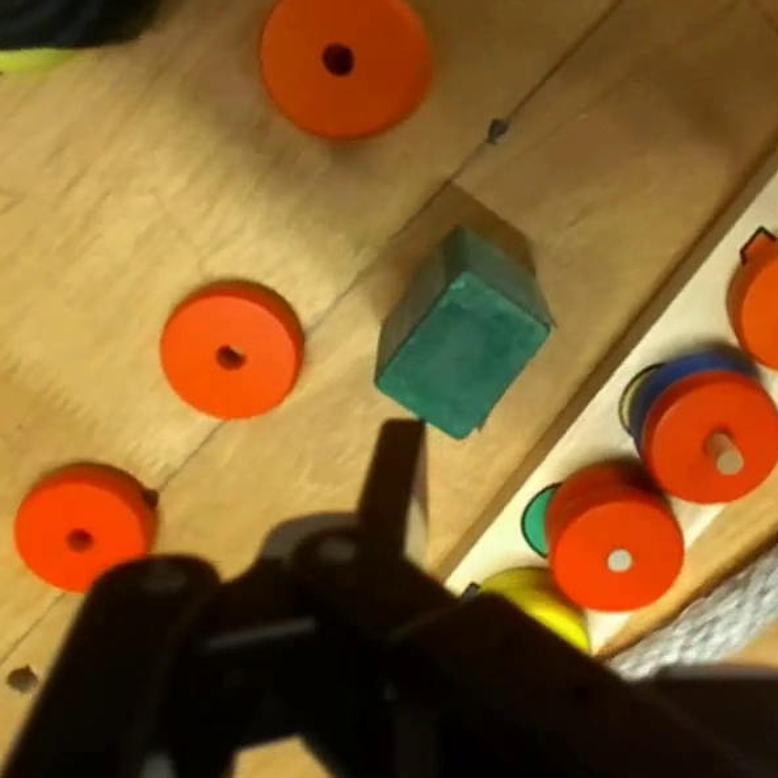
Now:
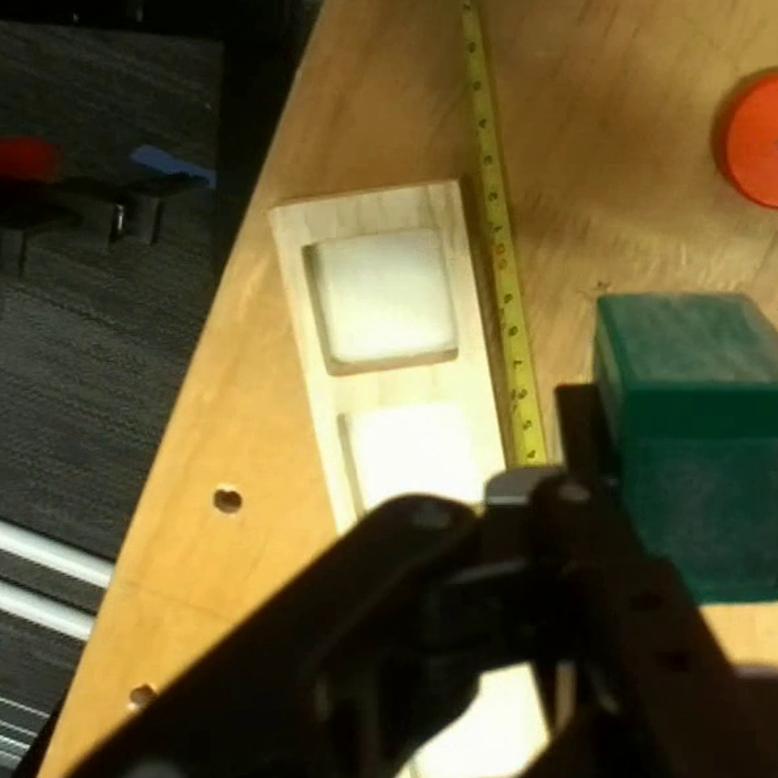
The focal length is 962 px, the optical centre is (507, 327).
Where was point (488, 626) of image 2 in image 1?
on the gripper
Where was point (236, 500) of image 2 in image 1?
out of view
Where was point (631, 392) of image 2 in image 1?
moved
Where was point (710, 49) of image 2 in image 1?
[178, 239]
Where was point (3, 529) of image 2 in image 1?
out of view
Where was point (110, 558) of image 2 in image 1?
out of view
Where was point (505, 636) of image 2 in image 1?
on the gripper
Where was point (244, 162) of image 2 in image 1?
out of view
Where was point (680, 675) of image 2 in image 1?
on the gripper
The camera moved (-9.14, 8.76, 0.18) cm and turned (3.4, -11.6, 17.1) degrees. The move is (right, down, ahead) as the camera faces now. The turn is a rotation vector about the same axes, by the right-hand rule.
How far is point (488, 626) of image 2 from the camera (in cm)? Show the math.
In image 1: it moves with the camera, so can't triangulate
Depth by eye ≈ 11.9 cm
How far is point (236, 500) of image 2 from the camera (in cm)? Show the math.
In image 1: out of view, so can't triangulate
Depth by eye ≈ 31.0 cm
